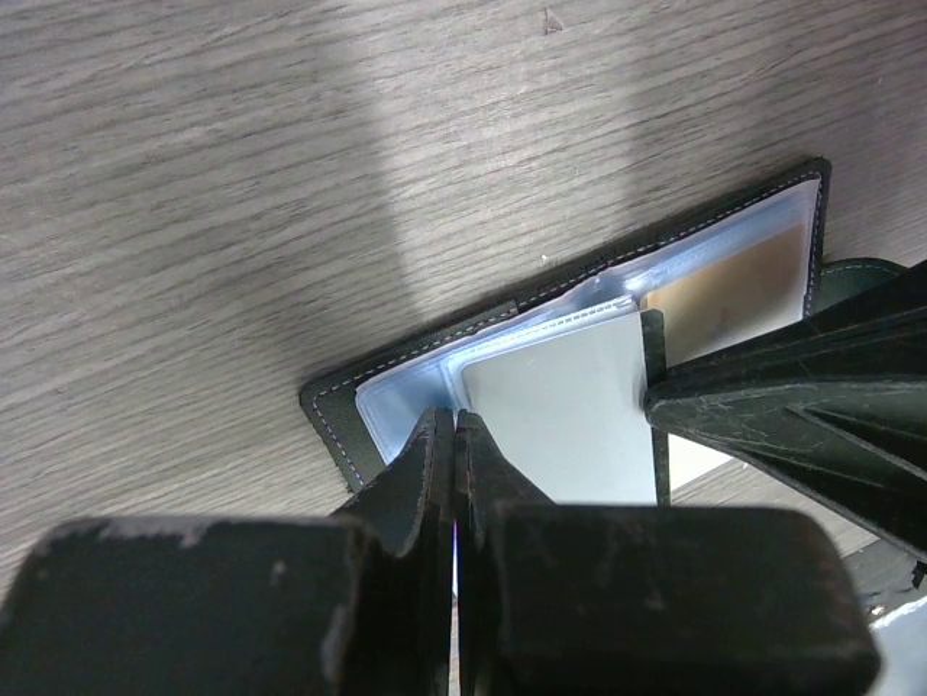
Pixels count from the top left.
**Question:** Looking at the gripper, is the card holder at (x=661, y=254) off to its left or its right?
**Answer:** right

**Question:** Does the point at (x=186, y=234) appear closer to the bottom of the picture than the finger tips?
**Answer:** no

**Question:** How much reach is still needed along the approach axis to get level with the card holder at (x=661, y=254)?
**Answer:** 33 millimeters

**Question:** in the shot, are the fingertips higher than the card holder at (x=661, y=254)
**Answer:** no

